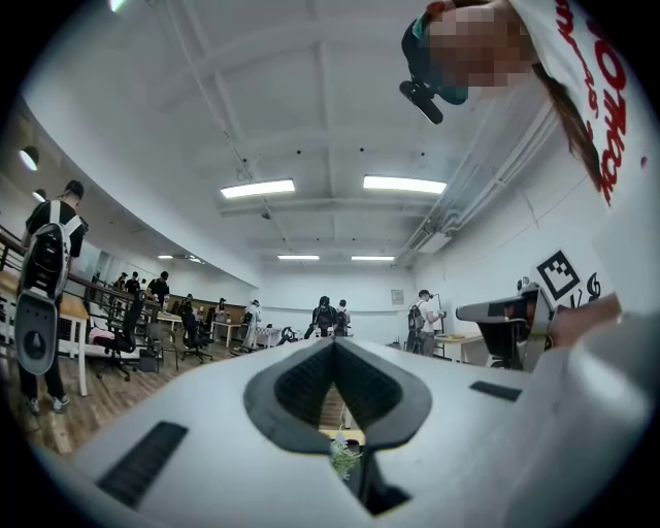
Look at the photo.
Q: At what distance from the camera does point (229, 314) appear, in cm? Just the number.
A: 487
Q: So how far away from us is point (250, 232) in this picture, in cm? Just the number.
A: 428
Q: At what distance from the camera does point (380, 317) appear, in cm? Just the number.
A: 498
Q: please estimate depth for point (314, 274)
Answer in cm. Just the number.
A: 544
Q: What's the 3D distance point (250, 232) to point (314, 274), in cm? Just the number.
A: 253
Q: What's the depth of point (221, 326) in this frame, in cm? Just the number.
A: 457
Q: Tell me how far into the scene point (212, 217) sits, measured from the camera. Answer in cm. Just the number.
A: 309
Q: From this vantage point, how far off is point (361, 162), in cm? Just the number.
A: 243
